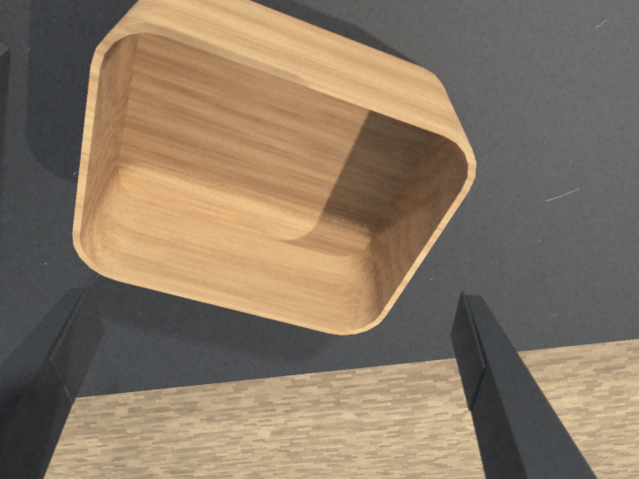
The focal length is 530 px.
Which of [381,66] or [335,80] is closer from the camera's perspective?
[335,80]

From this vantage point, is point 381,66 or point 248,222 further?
point 248,222

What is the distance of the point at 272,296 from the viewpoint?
237mm

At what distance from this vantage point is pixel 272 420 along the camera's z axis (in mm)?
1839

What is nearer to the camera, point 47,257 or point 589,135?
point 589,135

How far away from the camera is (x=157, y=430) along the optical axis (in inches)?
73.90

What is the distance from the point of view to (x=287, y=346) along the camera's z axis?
32.4cm

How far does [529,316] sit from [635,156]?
4.24 inches

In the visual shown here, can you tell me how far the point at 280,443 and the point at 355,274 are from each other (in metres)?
1.83

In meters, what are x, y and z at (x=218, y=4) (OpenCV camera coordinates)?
(-0.035, -0.080, 0.183)

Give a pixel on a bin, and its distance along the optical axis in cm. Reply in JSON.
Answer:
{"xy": [264, 164], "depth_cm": 24.0}

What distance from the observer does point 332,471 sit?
206.4 centimetres

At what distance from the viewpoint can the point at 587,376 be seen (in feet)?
5.55

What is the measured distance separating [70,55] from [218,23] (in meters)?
0.08

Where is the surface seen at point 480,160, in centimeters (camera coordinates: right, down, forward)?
(7.3, -3.6, 24.2)

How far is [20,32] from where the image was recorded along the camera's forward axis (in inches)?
8.09

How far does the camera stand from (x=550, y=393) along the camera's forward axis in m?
1.75

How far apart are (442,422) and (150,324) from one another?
68.25 inches
